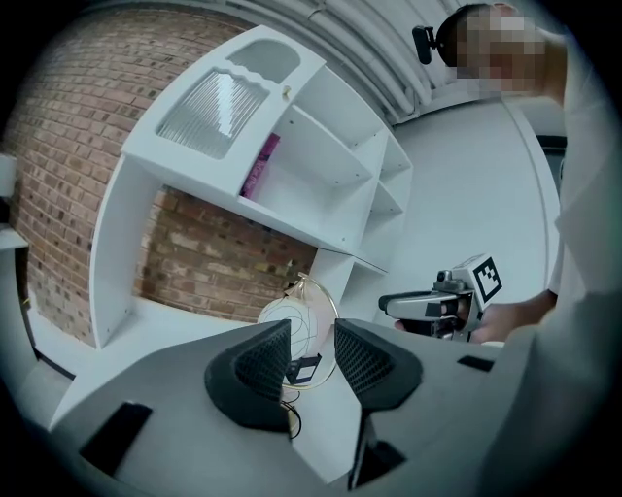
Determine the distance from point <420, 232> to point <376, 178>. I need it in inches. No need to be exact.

20 in

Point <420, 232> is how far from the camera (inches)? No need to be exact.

30 in

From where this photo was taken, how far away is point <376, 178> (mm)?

531 mm

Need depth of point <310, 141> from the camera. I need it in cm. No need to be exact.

45 cm

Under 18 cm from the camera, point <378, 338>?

yep

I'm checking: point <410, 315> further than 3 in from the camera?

yep

